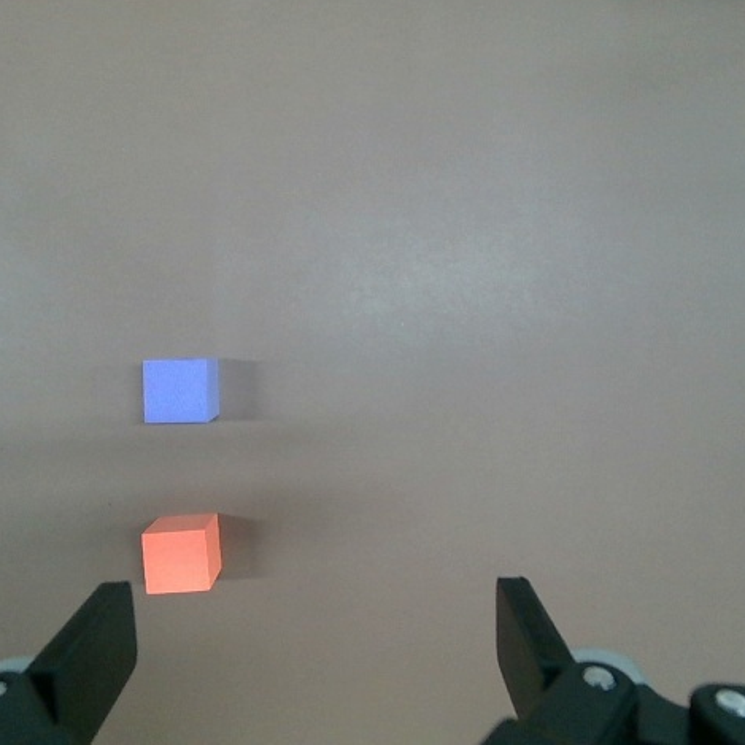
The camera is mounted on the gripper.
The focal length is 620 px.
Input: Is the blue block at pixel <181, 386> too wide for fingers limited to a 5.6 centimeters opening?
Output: Yes.
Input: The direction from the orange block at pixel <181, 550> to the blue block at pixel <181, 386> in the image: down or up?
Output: up
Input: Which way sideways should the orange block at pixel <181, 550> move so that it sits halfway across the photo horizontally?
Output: right
